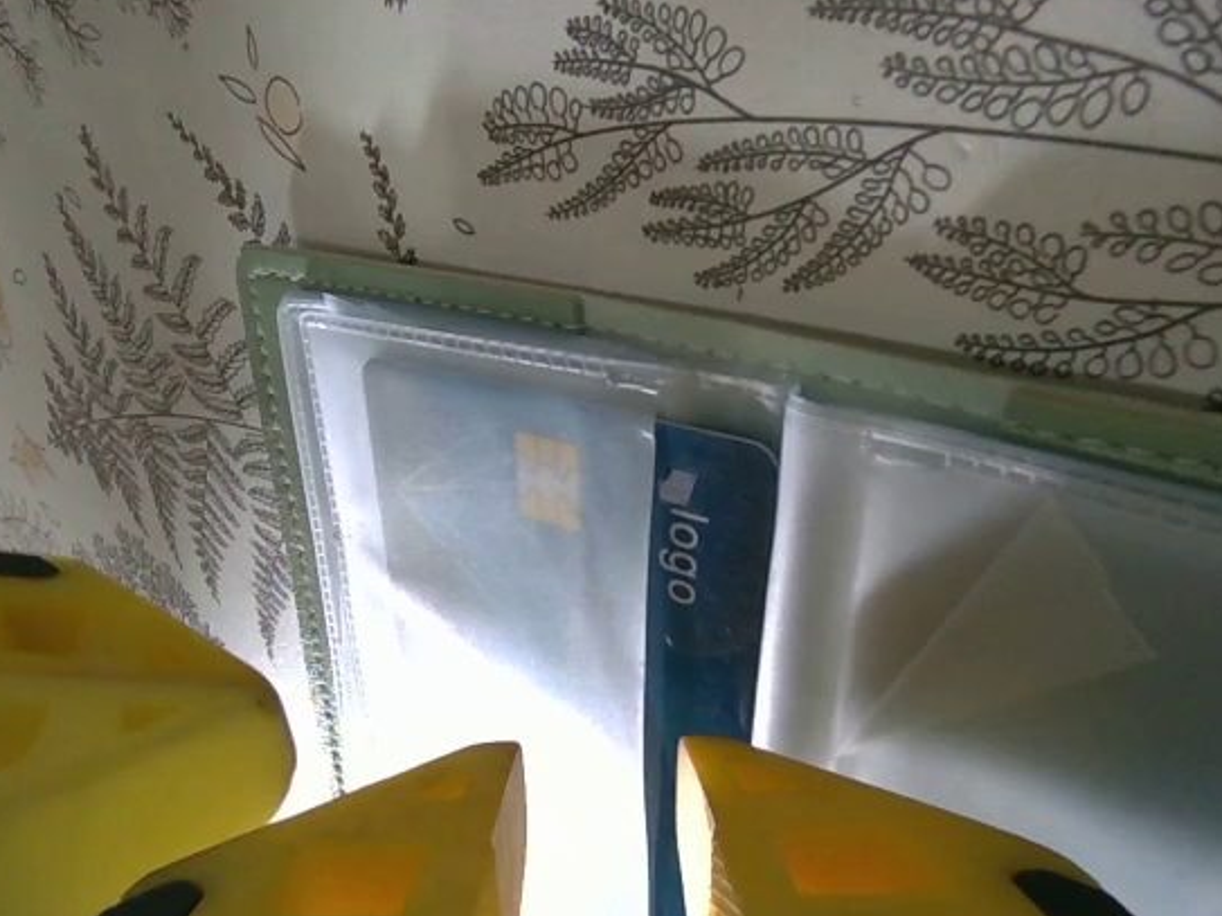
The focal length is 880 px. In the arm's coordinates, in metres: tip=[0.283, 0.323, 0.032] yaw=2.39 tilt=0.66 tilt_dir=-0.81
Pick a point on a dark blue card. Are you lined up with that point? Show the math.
Dark blue card: at (707, 584)
Going straight down, the gripper lands at: (674, 711)
Offset right in the picture ≈ 0.003 m
Offset up in the picture ≈ 0.019 m
Picture right, in the arm's axes = (cos(yaw), sin(yaw)) = (cos(2.39), sin(2.39)) = (-0.731, 0.683)
Picture up, in the arm's axes = (-sin(yaw), cos(yaw)) = (-0.683, -0.731)
Move = offset right · picture right + offset up · picture up = 0.003 · (-0.731, 0.683) + 0.019 · (-0.683, -0.731) = (-0.015, -0.012) m
New position = tip + move = (0.283, 0.323) + (-0.015, -0.012) = (0.268, 0.311) m
Distance to move = √((-0.015)² + (-0.012)²) = 0.019 m
Lined up (within 0.02 m)? 0.019 < 0.02, so yes
